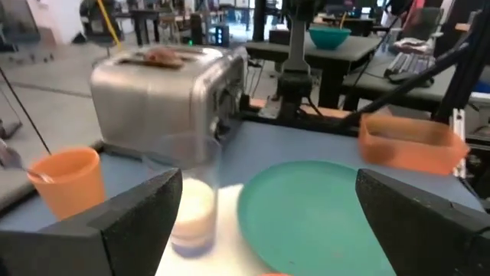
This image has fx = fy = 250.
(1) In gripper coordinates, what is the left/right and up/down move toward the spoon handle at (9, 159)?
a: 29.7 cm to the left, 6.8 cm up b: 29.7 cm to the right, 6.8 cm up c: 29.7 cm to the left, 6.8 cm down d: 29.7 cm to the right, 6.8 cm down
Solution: c
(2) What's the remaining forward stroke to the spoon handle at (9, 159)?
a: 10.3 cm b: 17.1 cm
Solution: b
